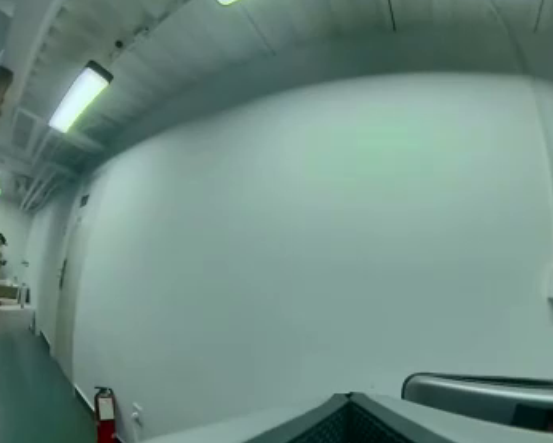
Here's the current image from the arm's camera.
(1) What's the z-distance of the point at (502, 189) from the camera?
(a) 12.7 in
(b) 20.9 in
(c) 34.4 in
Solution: b
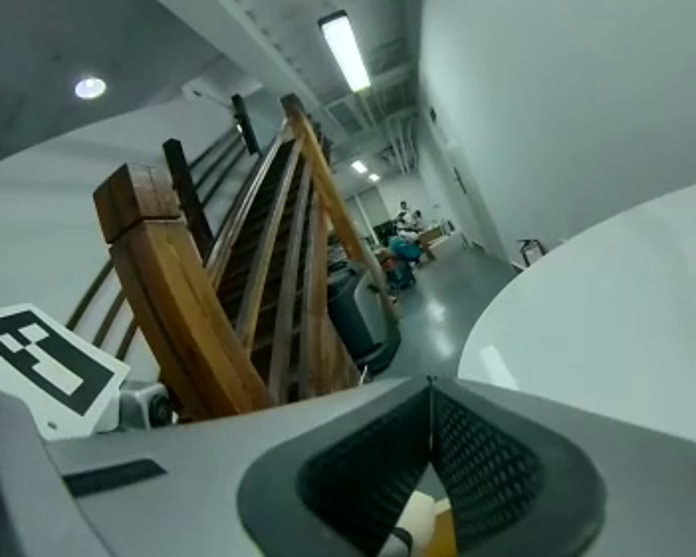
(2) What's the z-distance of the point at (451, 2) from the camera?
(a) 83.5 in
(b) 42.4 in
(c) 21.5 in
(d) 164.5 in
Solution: b
